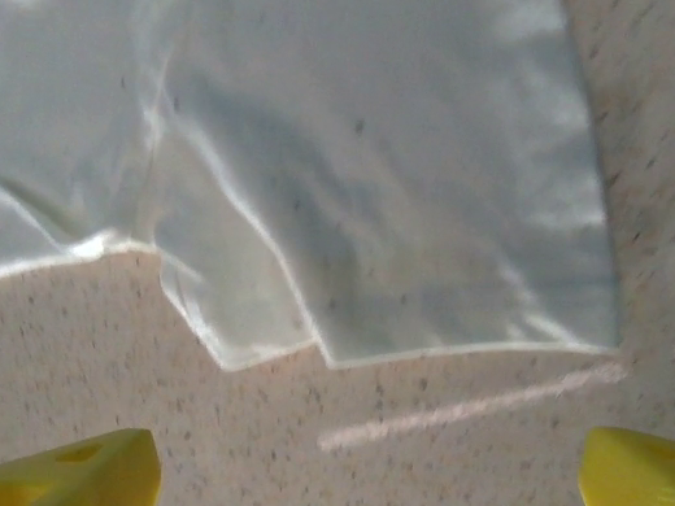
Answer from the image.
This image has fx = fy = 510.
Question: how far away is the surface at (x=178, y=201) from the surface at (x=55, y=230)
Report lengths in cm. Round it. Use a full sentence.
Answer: In the real scene, the surface at (x=55, y=230) and the surface at (x=178, y=201) are separated by 8 cm, point to point.

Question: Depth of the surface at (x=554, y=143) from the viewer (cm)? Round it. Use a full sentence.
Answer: From where the picture was taken, the surface at (x=554, y=143) is about 15 cm away.

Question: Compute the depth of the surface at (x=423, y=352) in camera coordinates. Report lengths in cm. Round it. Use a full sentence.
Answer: From the lens, the surface at (x=423, y=352) is about 18 cm away.

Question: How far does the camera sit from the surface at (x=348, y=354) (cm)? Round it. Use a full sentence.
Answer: In camera coordinates, the surface at (x=348, y=354) has a depth of 19 cm.

